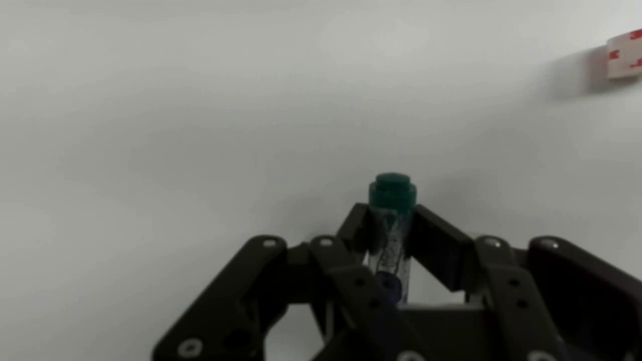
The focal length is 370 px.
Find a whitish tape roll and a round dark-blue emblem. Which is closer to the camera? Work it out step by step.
Whitish tape roll: pixel (624, 60), depth ≈ 17.3 cm
Round dark-blue emblem: pixel (389, 287), depth ≈ 9.5 cm
Comparison: 9.5 < 17.3
Closer: round dark-blue emblem
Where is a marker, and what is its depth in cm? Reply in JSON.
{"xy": [391, 227], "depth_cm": 15.1}
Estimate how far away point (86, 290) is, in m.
0.220
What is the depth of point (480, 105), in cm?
20.2
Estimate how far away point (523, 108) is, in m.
0.202
